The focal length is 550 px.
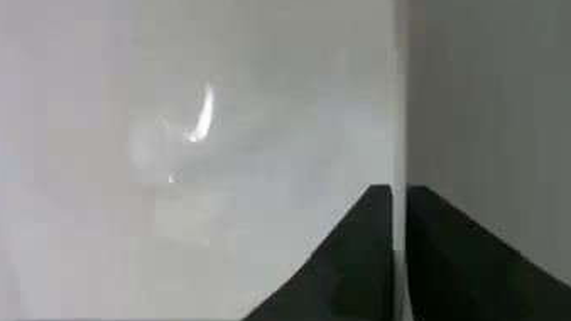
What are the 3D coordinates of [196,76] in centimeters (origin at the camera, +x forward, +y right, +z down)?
(17.6, -2.8, -2.7)

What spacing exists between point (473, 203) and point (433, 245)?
0.110 meters

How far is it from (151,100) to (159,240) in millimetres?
50

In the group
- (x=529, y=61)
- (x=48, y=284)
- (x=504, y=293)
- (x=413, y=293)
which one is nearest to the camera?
(x=504, y=293)

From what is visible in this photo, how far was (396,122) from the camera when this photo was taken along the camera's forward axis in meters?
0.170

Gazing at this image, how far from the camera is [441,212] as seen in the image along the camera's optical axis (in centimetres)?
8.9

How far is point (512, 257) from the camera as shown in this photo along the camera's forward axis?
0.236 ft

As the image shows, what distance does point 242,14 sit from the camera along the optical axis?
0.165 m

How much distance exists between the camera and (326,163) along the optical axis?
0.177 meters

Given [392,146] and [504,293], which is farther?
[392,146]

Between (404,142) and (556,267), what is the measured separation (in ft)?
0.235

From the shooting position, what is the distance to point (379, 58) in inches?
6.38

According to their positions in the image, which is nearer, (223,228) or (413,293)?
(413,293)

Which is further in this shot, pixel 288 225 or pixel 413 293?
pixel 288 225

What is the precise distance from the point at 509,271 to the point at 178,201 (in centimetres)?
14.0

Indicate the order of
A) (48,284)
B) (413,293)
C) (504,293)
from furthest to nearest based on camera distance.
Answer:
1. (48,284)
2. (413,293)
3. (504,293)

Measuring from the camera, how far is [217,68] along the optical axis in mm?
173

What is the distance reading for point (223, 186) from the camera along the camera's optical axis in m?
0.187

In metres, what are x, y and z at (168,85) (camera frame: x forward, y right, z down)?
(0.179, -0.037, -0.024)

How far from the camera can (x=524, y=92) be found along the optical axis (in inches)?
6.25

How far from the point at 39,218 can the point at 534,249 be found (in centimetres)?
17.3

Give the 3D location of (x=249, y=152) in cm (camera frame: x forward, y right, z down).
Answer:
(18.1, -1.1, -0.3)

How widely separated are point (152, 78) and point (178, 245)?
0.059 m
